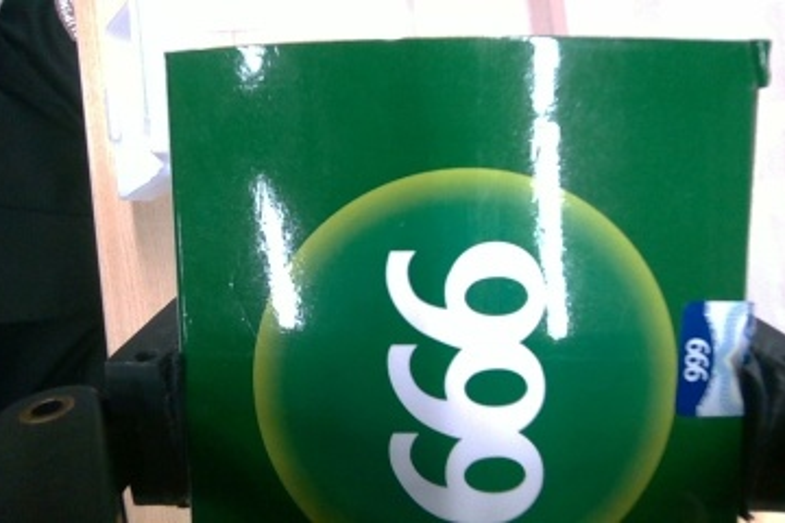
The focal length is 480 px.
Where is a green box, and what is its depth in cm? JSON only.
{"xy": [463, 201], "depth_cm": 6.1}
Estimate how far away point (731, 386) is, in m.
0.066
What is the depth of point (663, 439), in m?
0.067
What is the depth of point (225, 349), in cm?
6.5
